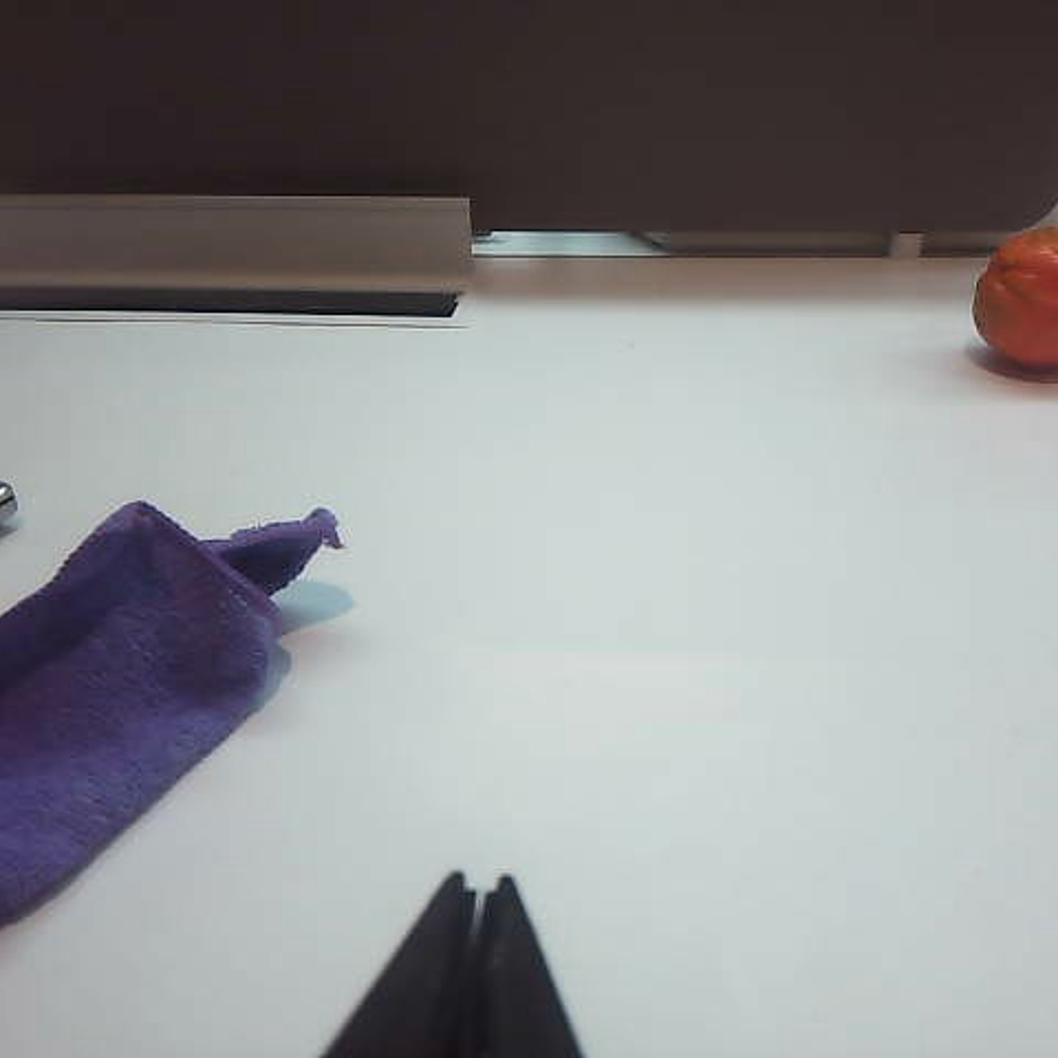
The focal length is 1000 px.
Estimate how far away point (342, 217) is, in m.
0.715
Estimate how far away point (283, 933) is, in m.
0.261
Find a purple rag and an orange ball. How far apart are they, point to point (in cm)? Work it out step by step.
Purple rag: pixel (7, 761), depth: about 29.2 cm
Orange ball: pixel (1052, 292), depth: about 52.5 cm
Gap across the image: about 45.5 cm
Depth gap = 52.5 - 29.2 = 23.3 cm
Straight-line distance = sqrt(gap across the image^2 + depth gap^2) = sqrt(45.5^2 + 23.3^2) = 51.1 cm
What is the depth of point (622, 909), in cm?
26.6
